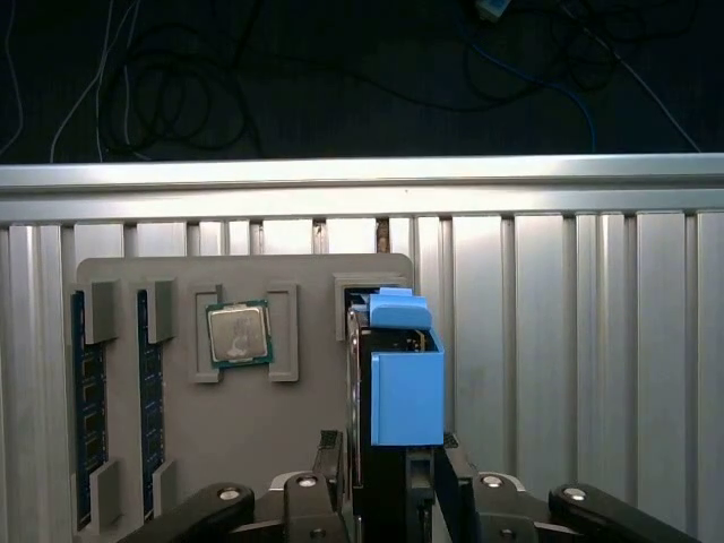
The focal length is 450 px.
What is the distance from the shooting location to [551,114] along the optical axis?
1110mm

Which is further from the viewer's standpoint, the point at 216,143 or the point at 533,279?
the point at 216,143

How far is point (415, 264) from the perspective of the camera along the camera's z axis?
0.932 feet

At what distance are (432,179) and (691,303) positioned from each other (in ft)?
0.613

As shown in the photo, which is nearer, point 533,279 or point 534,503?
point 534,503

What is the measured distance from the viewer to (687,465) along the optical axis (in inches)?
11.37

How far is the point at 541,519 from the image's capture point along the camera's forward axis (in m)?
0.100

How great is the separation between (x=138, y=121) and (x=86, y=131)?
0.133 meters

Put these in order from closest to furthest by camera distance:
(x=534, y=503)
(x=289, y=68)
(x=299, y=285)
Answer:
(x=534, y=503), (x=299, y=285), (x=289, y=68)

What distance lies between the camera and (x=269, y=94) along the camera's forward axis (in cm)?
109.7

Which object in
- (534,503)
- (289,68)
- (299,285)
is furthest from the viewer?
(289,68)

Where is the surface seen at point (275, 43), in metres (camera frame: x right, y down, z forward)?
(-0.213, -0.576, 1.092)

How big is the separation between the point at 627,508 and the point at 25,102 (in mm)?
1433

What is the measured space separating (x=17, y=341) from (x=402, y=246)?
0.250m

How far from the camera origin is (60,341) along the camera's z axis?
28.1 cm

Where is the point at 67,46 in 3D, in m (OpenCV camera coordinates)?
(-0.733, -0.574, 1.099)

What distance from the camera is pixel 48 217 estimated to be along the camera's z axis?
27.9 centimetres

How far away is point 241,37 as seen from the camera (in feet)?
3.582

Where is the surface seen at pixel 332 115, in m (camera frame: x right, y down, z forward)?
(-0.074, -0.398, 1.100)

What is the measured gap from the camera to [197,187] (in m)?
0.280

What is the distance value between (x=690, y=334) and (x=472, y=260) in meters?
0.151

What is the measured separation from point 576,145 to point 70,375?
1.172m

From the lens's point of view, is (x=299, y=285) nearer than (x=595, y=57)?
Yes
